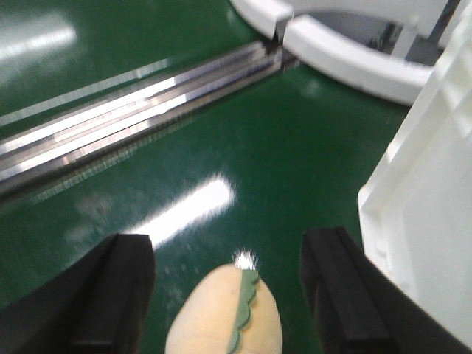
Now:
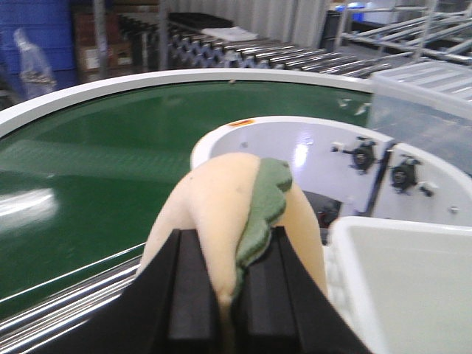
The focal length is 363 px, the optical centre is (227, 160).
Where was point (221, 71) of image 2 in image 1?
out of view
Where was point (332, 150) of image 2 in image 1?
out of view
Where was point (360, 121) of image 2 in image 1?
out of view
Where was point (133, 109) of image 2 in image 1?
out of view
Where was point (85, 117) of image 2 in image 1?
out of view
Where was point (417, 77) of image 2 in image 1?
out of view
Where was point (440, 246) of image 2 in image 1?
out of view
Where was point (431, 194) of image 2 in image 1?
out of view
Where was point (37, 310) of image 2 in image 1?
[55, 129]
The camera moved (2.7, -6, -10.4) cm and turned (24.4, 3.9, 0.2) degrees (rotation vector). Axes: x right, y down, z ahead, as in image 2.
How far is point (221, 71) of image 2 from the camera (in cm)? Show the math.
Same point in image 1: out of view, so can't triangulate
Estimated depth ≈ 151.7 cm
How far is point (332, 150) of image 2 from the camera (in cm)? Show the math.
Same point in image 1: out of view, so can't triangulate
Estimated depth ≈ 106.3 cm
